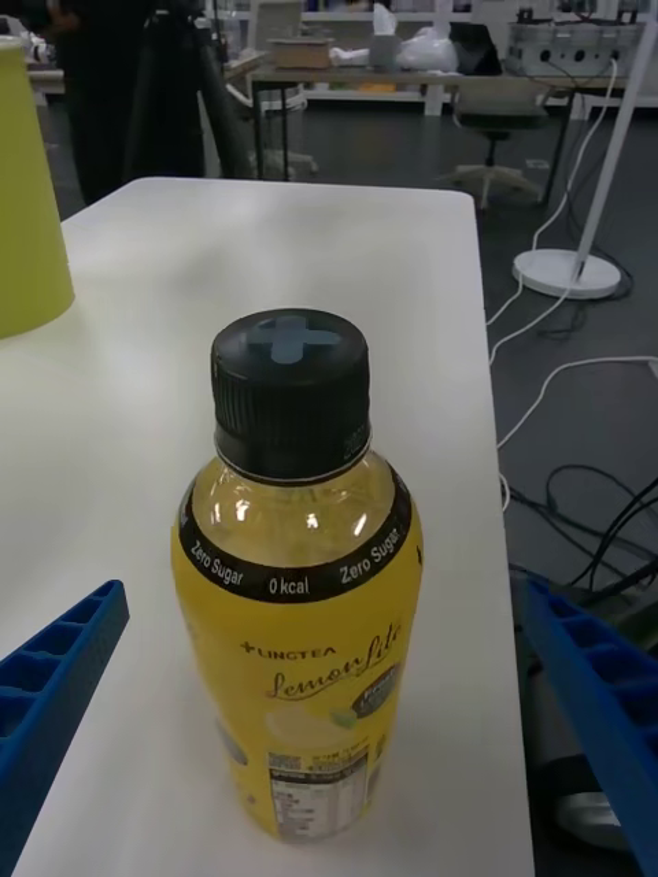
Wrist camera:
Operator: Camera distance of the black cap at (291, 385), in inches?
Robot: Approximately 3.6 inches.
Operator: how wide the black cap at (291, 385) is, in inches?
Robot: Close to 1.2 inches.
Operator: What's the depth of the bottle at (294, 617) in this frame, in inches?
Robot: The camera is 4.3 inches from the bottle at (294, 617).
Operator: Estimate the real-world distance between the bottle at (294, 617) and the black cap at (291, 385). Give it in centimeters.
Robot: The distance is about 4.8 centimeters.
